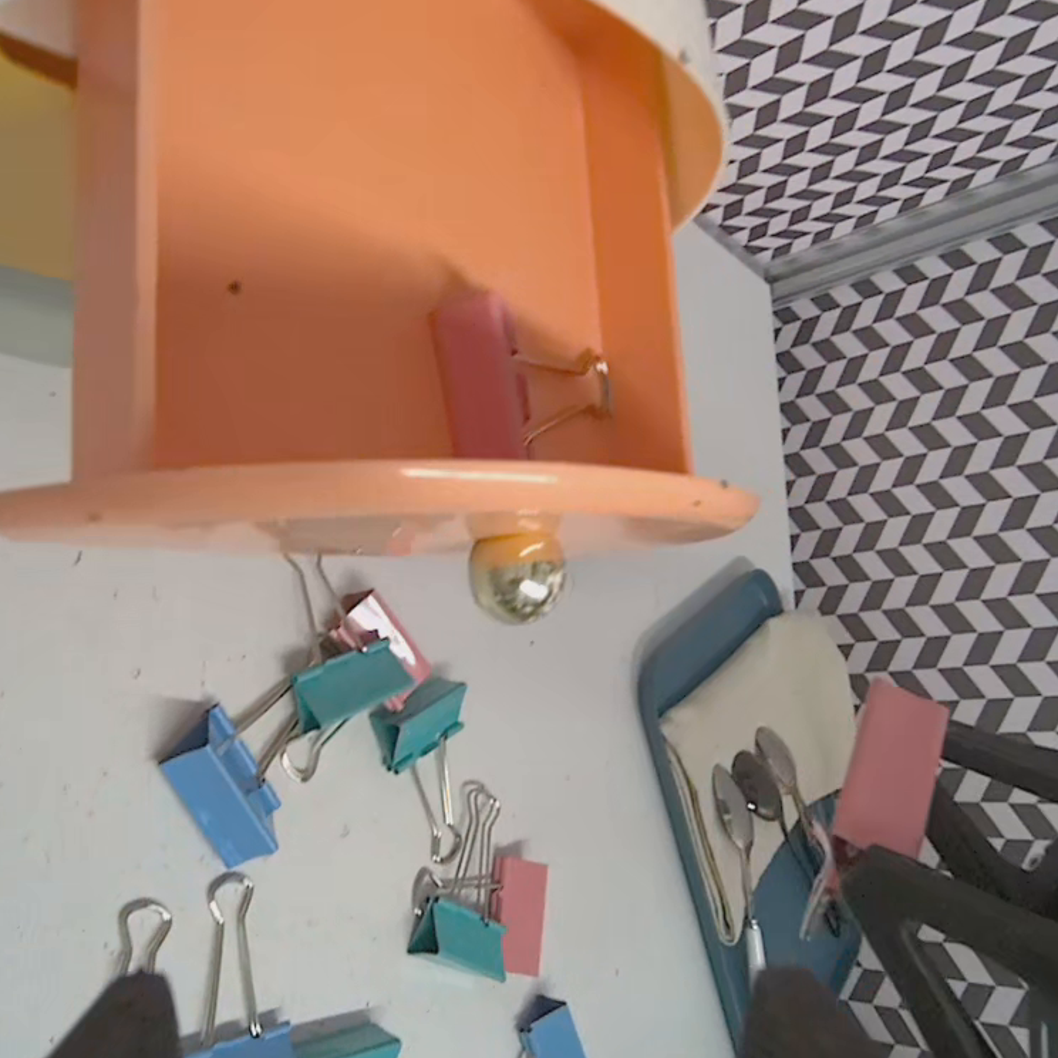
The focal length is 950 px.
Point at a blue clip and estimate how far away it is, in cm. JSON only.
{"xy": [216, 778], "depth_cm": 36.9}
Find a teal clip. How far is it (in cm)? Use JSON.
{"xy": [350, 1057], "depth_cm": 39.6}
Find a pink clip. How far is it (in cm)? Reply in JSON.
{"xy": [521, 879], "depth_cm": 49.8}
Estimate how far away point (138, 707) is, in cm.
37.1
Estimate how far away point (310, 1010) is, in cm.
40.4
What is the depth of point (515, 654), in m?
0.547
